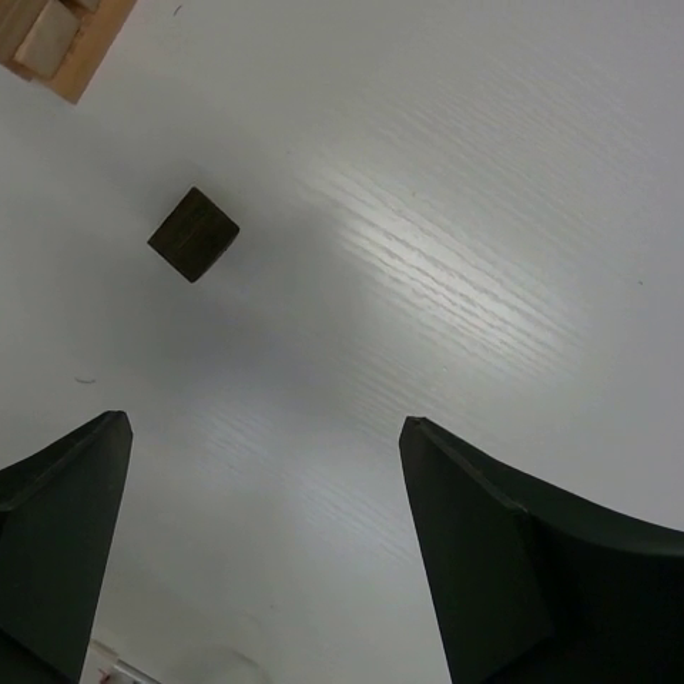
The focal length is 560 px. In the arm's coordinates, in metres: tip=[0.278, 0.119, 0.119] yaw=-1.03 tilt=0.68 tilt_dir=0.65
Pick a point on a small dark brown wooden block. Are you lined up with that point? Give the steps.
Small dark brown wooden block: pixel (193, 238)
Going straight down, the gripper lands at: (288, 341)
Error right in the picture ≈ -0.044 m
Error up in the picture ≈ 0.052 m
Picture right, in the arm's axes = (cos(yaw), sin(yaw)) = (cos(-1.03), sin(-1.03)) = (0.515, -0.857)
Picture up, in the arm's axes = (-sin(yaw), cos(yaw)) = (0.857, 0.515)
Move = error right × picture right + error up × picture up = -0.044 × (0.515, -0.857) + 0.052 × (0.857, 0.515) = (0.022, 0.064) m
Target = tip + move = (0.278, 0.119) + (0.022, 0.064) = (0.300, 0.183) m
Distance to move = √(0.022² + 0.064²) = 0.068 m
Lined up (within 0.02 m)? 0.068 ≥ 0.02, so no
